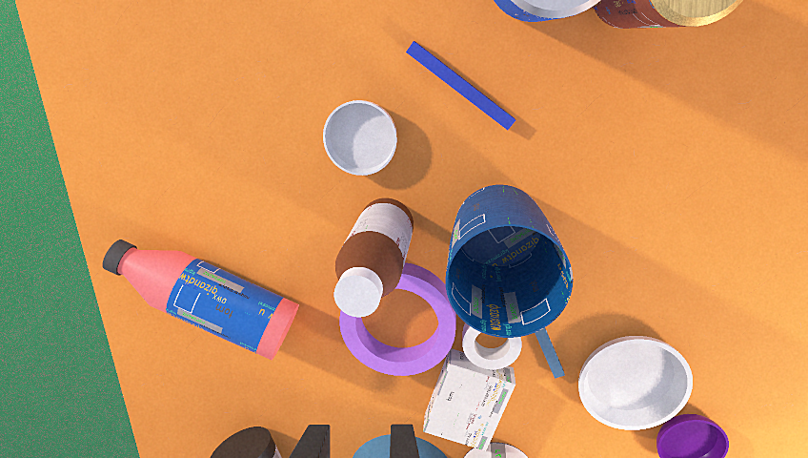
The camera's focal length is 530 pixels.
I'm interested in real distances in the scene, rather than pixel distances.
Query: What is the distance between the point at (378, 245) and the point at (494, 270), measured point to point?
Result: About 13.7 cm.
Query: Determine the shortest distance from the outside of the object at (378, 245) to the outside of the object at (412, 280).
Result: About 1.3 cm.
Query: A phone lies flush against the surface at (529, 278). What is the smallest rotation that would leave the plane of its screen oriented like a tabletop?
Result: About 87 deg.
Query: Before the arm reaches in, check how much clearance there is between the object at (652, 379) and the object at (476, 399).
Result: About 5.8 cm.
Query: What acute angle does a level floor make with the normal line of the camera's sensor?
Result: About 69 deg.
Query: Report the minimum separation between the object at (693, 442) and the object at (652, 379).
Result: About 0.9 cm.
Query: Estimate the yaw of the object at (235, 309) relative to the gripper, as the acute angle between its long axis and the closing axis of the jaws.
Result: About 25 deg.
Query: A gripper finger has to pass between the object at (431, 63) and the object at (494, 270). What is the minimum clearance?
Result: About 4.6 cm.
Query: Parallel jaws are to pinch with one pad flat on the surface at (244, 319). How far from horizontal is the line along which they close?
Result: About 63 deg.
